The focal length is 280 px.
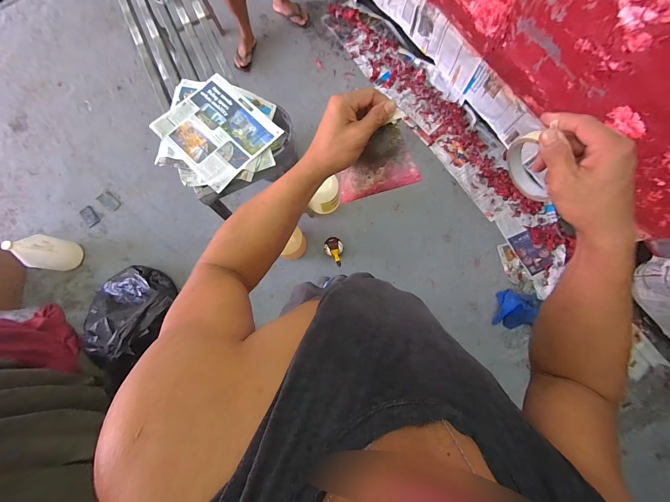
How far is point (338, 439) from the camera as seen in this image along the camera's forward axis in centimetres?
17.6

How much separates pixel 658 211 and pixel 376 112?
53.37 inches

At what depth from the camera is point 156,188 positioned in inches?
62.78

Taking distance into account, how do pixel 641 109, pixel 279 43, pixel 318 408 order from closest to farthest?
pixel 318 408 < pixel 641 109 < pixel 279 43

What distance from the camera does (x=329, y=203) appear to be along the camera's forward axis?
1.303 meters

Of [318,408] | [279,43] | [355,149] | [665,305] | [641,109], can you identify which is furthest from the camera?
[279,43]

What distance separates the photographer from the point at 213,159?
2.725 feet

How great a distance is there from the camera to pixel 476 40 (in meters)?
1.242

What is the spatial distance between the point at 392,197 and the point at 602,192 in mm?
1190

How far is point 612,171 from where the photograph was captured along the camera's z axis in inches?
10.87

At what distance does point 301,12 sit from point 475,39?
104.3cm

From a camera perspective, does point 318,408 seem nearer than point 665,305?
Yes

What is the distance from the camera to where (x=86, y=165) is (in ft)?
5.321

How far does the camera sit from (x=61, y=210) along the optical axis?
1.562m

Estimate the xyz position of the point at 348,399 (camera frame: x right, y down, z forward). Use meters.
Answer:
(0.010, 0.104, 0.198)

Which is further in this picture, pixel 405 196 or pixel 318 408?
pixel 405 196

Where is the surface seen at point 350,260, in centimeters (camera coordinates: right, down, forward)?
(7.9, 4.9, 145.1)

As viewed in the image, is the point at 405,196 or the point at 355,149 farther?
the point at 405,196

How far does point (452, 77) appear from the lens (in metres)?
1.489

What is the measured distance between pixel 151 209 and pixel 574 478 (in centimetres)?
187.4

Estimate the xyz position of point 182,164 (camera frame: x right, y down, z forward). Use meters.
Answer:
(-0.449, -0.257, 0.833)

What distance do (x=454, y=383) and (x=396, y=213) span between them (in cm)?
126.8

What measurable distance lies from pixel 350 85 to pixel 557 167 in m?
1.609
